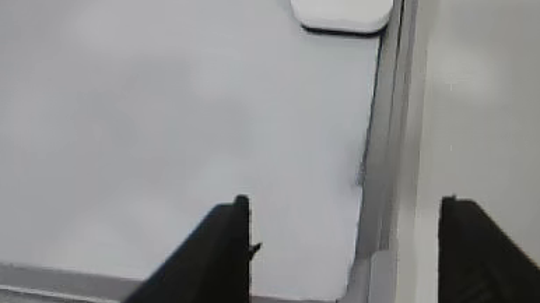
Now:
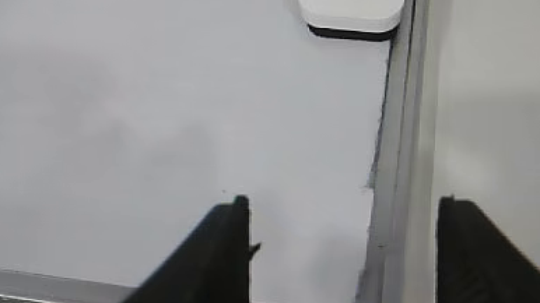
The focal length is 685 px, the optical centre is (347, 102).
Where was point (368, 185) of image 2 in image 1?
[357, 182]
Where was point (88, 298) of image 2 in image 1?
[94, 290]
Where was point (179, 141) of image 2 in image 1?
[179, 138]
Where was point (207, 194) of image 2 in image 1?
[207, 190]
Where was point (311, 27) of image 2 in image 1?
[303, 25]
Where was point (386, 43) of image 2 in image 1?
[376, 41]
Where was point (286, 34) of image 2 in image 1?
[277, 30]
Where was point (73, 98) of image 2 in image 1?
[76, 95]
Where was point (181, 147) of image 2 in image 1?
[181, 144]
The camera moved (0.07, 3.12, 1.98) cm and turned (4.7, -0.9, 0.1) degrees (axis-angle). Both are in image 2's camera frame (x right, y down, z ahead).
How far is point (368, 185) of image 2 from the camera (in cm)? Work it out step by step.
In image 1: (357, 182)
Lens distortion: small
With the camera's turn undone = (357, 182) rotated by (-4.7, 0.9, -0.1) degrees = (368, 240)
Shift in y = 240 − 185 = 55 px
Pixels from centre = 240 − 102 = 138 px
Depth = (focal length × move down − pixels from centre × move ahead) ÷ shift = (685 × 3.12 − 138 × 1.98) ÷ 55 = (2137.2 − 273.24) ÷ 55 = 1863.96 ÷ 55 = 33.9 cm
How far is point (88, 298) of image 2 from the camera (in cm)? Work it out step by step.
In image 1: (94, 290)
Lens distortion: small
With the camera's turn undone = (94, 290) rotated by (-4.7, 0.9, -0.1) degrees = (100, 351)
Shift in y = 351 − 298 = 53 px
Pixels from centre = 351 − 102 = 249 px
Depth = (focal length × move down − pixels from centre × move ahead) ÷ shift = (685 × 3.12 − 249 × 1.98) ÷ 53 = (2137.2 − 493.02) ÷ 53 = 1644.18 ÷ 53 = 31.0 cm
